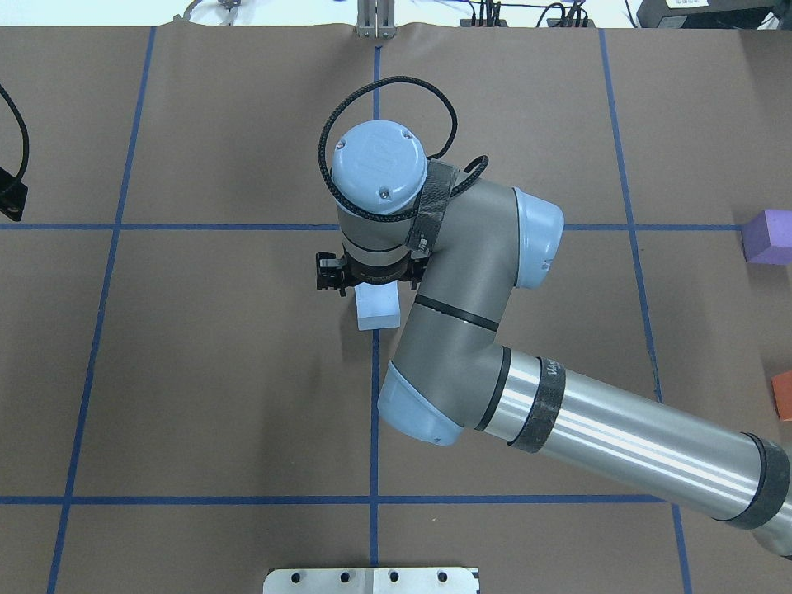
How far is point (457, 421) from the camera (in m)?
0.47
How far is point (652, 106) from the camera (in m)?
0.98
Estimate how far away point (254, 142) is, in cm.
94.9
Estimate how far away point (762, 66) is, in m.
1.02
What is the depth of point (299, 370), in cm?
81.8
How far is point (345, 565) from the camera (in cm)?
72.5
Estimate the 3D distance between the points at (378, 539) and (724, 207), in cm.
73.7
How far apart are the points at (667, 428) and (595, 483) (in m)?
0.34
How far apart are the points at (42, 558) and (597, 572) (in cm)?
70.3
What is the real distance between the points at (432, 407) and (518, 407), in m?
0.07
